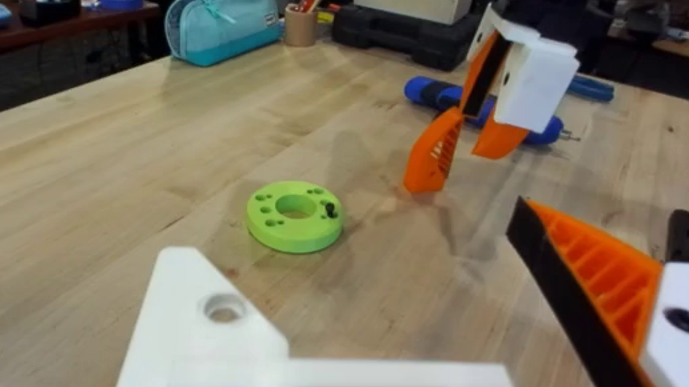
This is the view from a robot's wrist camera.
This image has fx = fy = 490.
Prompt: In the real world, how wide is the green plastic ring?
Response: Around 86 mm.

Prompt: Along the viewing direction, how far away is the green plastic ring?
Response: Around 429 mm.

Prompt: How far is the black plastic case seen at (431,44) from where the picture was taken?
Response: Around 810 mm.

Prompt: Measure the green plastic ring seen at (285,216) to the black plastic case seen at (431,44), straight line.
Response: Around 525 mm.

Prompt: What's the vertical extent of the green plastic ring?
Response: Around 23 mm.

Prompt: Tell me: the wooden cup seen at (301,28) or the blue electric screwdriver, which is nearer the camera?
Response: The blue electric screwdriver.

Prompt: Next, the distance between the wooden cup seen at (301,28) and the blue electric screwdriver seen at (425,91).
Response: Around 287 mm.

